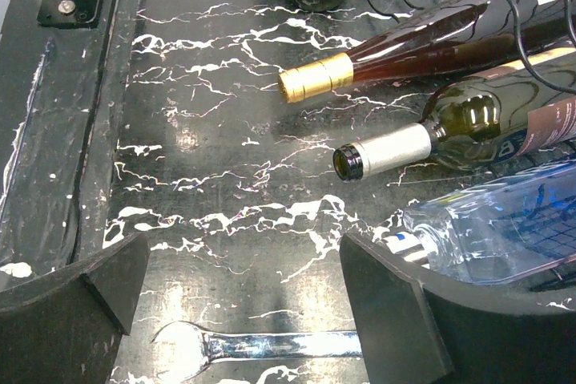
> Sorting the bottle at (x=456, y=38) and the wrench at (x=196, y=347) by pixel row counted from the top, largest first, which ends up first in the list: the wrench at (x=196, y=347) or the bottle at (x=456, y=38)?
the wrench
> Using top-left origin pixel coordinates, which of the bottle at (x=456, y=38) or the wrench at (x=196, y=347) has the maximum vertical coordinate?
the wrench
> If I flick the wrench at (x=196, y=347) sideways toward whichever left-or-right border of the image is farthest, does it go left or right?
right
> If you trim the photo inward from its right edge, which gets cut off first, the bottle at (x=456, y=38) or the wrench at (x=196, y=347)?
the bottle
